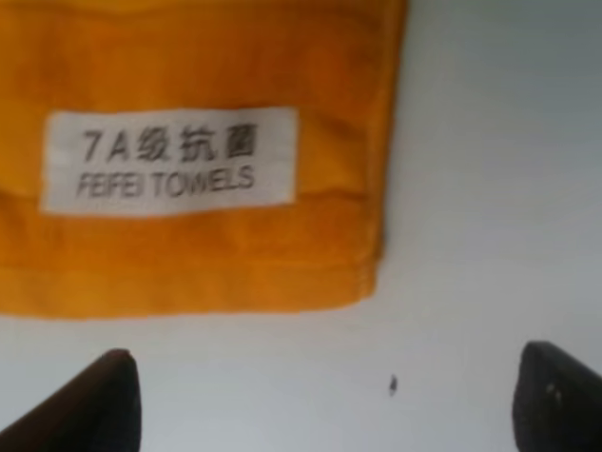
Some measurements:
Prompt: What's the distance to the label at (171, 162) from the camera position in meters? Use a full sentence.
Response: In this image, the depth of the label at (171, 162) is roughly 0.186 meters.

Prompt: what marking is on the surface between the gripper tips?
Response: There's a small dark speck on the pale surface.

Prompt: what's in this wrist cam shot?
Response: An orange towel with a printed white tag lies on a pale surface, with two dark gripper tips at the bottom corners.

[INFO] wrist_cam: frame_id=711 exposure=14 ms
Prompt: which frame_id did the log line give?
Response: The frame_id is 711.

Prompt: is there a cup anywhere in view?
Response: No, no cup in view.

